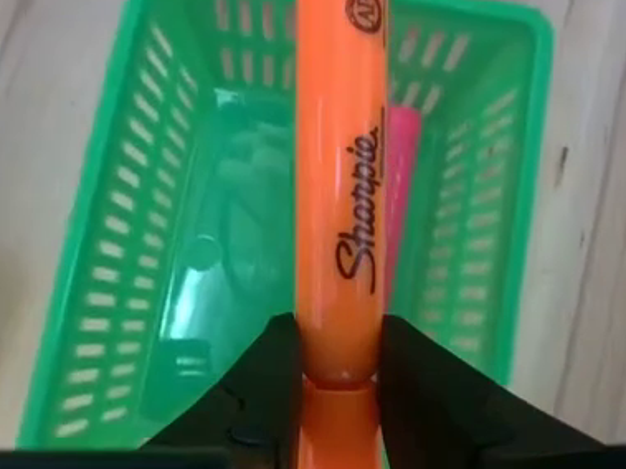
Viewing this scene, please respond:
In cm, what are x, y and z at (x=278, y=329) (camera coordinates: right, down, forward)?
(-0.6, 1.7, 9.7)

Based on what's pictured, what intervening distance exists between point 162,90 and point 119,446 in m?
0.115

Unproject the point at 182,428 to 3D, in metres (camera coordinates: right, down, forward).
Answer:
(-0.016, 0.023, 0.062)

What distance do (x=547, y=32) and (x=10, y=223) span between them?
0.182m

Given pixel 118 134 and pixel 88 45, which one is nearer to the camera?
pixel 118 134

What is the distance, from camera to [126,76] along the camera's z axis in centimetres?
14.1

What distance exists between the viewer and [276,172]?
0.192 metres

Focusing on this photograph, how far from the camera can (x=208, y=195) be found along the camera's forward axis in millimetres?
190

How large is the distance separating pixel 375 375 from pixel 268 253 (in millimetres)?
99

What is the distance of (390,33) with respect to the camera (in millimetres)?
157

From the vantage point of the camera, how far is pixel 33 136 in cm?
19.2

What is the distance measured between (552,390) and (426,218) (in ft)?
0.242

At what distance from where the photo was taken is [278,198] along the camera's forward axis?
19.1 cm

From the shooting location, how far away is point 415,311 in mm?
186

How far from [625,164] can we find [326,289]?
157 millimetres

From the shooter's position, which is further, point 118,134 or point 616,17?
point 616,17

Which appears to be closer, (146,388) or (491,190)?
(491,190)

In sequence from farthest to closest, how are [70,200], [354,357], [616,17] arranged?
[616,17]
[70,200]
[354,357]

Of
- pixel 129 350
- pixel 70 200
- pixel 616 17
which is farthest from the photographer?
pixel 616 17

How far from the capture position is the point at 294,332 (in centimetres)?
9.5

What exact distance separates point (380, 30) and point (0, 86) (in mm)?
160

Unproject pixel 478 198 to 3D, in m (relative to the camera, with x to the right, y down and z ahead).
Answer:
(0.048, -0.010, 0.160)

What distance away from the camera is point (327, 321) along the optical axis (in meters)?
0.097
